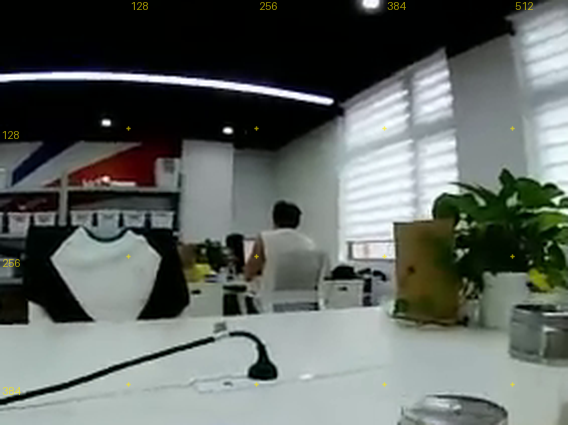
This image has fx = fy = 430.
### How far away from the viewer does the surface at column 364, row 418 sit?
35 cm

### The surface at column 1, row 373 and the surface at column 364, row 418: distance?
45 cm

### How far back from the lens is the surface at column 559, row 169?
223 cm

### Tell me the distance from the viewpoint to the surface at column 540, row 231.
79 cm

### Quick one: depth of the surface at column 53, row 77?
319 cm

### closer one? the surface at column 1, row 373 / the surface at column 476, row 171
The surface at column 1, row 373

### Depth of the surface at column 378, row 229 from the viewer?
393 cm

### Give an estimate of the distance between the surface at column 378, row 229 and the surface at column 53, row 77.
328 cm

